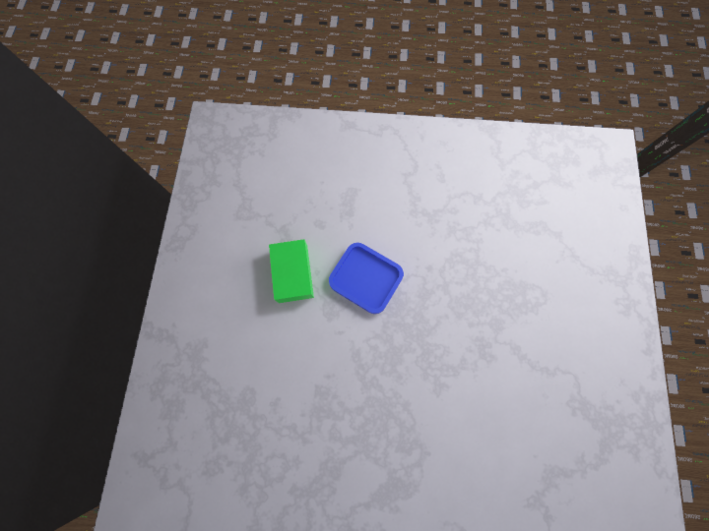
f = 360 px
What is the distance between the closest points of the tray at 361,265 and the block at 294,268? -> roughly 28 millimetres
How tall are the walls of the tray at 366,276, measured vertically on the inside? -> roughly 8 millimetres
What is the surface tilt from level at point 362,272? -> roughly 0 deg
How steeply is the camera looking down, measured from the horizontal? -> roughly 75 deg
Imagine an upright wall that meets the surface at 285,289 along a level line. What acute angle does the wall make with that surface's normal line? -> roughly 0 deg
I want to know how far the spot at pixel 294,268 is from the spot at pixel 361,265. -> roughly 108 millimetres
